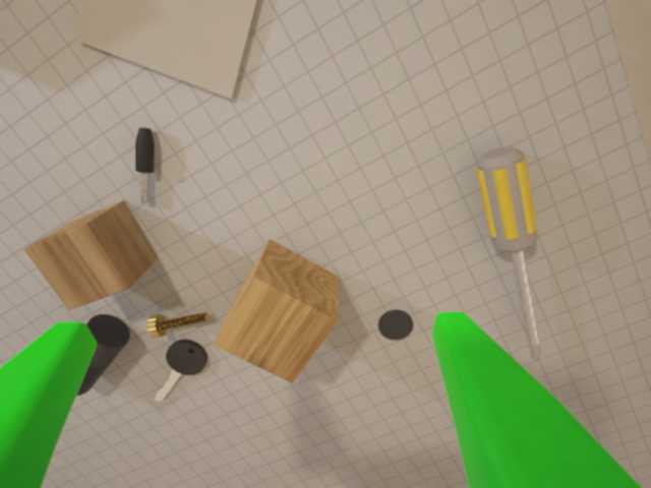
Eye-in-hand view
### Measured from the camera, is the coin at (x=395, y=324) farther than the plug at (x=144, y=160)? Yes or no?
Yes.

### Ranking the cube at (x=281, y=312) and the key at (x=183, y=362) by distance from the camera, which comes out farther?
key

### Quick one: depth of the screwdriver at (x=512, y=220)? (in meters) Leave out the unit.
0.211

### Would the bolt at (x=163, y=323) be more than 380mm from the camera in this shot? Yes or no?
No.

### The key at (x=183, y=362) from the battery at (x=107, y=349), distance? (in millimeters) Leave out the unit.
48

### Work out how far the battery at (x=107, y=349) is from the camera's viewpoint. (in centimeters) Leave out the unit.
25.2

